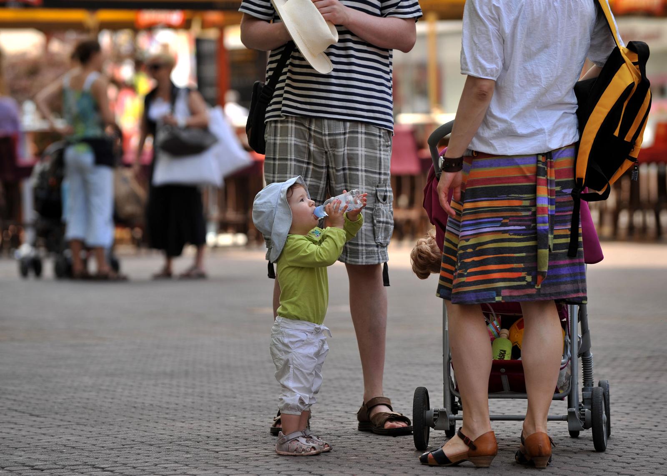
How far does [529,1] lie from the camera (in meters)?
6.27

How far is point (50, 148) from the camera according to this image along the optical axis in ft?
65.9

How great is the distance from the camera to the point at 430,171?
7.05 metres

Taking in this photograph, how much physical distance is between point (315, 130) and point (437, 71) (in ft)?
107

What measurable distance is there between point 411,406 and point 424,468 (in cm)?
184

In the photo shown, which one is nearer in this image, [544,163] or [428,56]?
[544,163]

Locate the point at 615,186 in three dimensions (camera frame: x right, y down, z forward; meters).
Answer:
(3.56, -0.66, 27.62)

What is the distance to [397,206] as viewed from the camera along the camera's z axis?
29187 mm

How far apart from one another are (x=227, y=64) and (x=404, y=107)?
4.41m

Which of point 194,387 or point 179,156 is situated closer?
point 194,387

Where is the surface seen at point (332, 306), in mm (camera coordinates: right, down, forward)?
(-10, 477, 15203)

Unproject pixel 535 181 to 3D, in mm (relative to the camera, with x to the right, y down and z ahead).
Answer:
(585, -164, 6336)

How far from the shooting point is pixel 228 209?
29.6m

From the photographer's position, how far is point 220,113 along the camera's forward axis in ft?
75.6

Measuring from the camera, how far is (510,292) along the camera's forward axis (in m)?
6.31

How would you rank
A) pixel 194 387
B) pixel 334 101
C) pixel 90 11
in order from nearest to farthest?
pixel 334 101
pixel 194 387
pixel 90 11

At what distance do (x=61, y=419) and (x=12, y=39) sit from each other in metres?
42.6

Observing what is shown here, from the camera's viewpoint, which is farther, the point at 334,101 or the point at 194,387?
the point at 194,387

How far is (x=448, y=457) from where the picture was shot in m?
6.34

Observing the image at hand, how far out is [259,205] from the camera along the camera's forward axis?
6961 mm

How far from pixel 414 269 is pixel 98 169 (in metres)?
12.2

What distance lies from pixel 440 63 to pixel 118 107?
31.3 feet

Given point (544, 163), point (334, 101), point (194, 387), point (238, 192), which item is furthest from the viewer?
point (238, 192)
